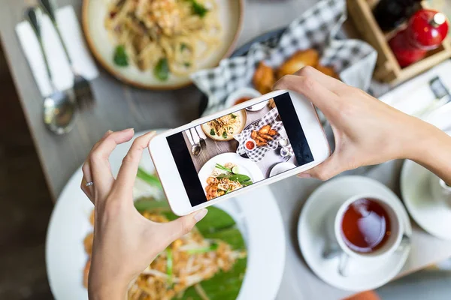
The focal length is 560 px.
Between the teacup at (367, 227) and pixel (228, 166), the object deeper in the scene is the teacup at (367, 227).
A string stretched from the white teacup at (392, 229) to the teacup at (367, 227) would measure three centimetres.
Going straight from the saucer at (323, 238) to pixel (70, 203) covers thirty centimetres.
